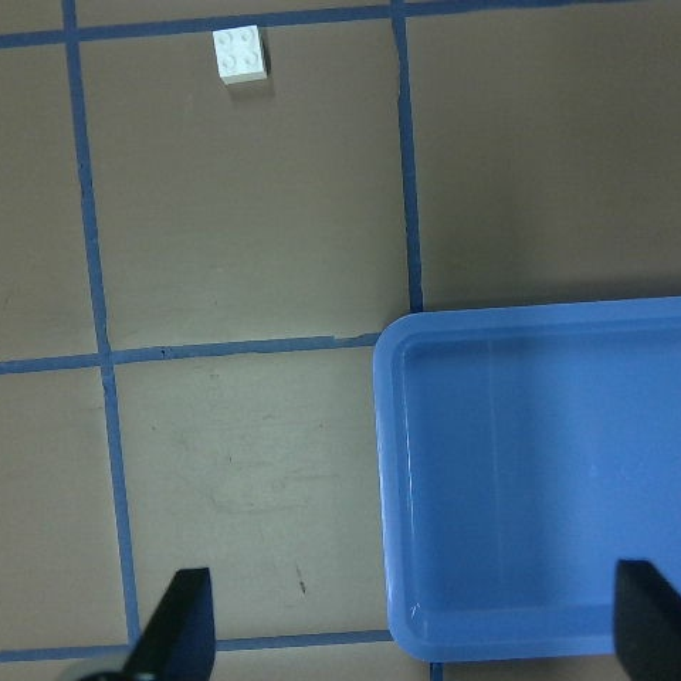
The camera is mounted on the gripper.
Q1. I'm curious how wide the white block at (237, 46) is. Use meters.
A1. 0.032 m

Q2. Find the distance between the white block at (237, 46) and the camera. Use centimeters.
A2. 46.3 cm

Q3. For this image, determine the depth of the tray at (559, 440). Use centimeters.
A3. 50.6 cm

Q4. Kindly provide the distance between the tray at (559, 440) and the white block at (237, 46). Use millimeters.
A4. 374 mm

